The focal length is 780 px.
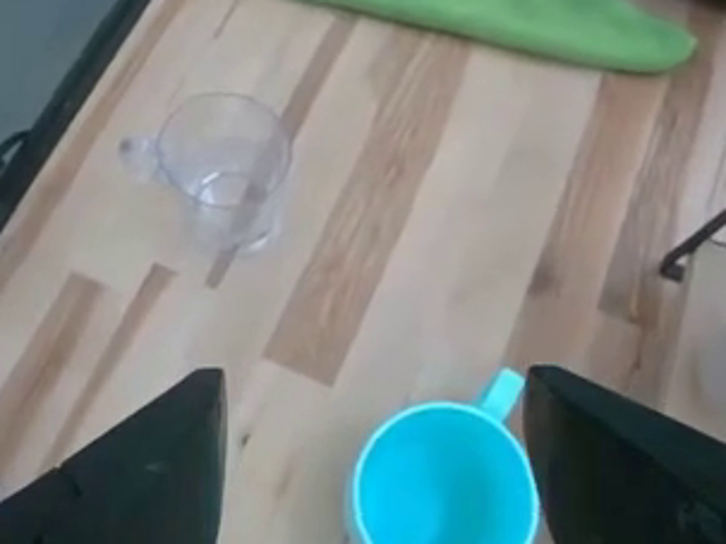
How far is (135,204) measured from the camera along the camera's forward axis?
0.492m

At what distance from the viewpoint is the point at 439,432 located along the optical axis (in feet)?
1.301

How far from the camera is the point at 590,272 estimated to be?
0.511 meters

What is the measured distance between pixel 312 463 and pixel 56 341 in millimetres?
169

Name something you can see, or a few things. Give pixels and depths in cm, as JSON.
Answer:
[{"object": "blue mug", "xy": [444, 497], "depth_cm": 43.7}]

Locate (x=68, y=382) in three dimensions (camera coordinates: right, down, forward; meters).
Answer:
(-0.174, 0.065, 0.448)

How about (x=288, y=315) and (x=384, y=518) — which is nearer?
(x=384, y=518)

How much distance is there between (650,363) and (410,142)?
0.677 feet

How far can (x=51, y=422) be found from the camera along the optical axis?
1.440 feet

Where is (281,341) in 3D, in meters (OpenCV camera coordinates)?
(-0.050, 0.042, 0.472)

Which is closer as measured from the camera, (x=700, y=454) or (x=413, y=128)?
(x=700, y=454)

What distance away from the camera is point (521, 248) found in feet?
1.680

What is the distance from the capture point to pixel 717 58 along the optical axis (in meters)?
0.582

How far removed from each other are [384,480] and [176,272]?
7.01 inches

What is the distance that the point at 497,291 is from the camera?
0.499 metres

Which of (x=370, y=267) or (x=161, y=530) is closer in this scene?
(x=161, y=530)

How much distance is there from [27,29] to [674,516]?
164.2cm

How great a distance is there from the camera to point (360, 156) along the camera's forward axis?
523 millimetres
